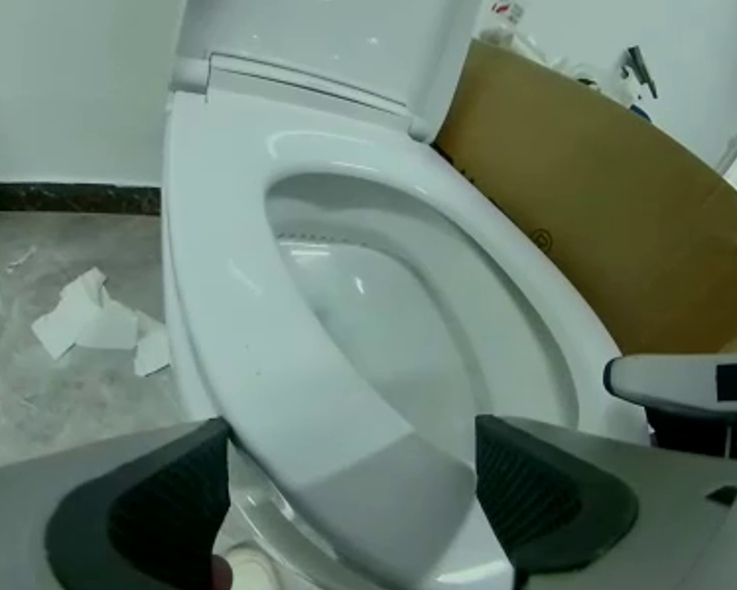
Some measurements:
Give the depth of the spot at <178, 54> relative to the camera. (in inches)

It's 8.9 inches away.

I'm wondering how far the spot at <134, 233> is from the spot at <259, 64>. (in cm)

Approximately 57.9 centimetres.

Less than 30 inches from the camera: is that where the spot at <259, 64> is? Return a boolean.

true

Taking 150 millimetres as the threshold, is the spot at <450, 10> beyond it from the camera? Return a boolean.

true

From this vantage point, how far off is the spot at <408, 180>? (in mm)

The camera is 327 millimetres from the spot at <408, 180>.

